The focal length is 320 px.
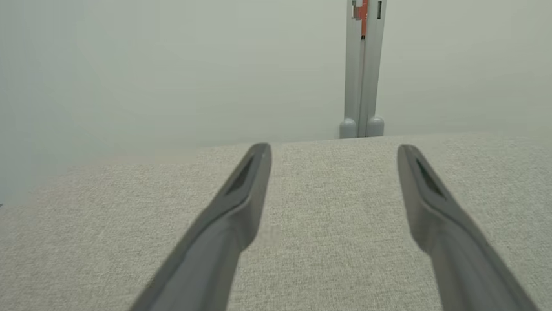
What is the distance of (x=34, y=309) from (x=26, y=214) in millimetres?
138

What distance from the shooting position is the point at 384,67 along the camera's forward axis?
66.7 centimetres

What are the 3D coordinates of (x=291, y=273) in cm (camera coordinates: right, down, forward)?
(1.2, 8.3, 22.8)

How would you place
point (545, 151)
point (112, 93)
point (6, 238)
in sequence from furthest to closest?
point (112, 93) → point (545, 151) → point (6, 238)

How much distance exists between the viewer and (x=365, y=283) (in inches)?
8.43

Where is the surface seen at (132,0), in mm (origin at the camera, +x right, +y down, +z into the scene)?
(-261, -285, 599)

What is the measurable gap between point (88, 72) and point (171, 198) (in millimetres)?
486

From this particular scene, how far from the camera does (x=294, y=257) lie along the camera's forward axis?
0.24m

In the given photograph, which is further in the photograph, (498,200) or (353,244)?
(498,200)

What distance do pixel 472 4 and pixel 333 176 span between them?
55.5 centimetres

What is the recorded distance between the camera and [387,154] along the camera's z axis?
0.36 m

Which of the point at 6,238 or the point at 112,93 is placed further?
the point at 112,93

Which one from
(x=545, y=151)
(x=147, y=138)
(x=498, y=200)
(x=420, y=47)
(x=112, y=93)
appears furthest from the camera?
(x=147, y=138)

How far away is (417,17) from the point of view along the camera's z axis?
1.996ft

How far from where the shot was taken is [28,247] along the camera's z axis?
0.956 ft

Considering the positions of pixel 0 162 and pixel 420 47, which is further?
pixel 0 162

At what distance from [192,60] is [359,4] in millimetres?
356

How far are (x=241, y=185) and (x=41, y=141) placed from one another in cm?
82.2

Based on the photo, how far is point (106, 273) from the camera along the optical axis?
252mm

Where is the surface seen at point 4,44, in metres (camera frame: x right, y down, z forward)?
(-0.510, -0.210, 0.636)

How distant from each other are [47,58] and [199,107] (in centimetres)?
29.4

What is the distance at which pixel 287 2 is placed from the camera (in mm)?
600

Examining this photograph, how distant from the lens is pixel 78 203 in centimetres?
33.6
